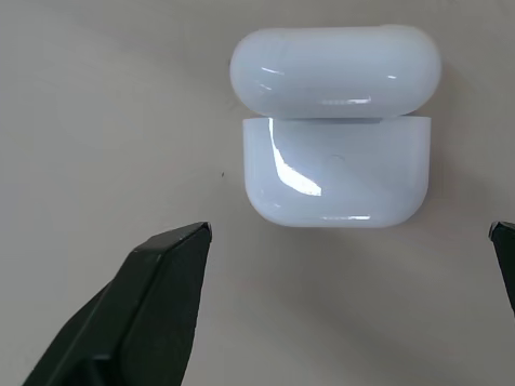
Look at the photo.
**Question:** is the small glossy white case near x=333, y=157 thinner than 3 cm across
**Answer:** no

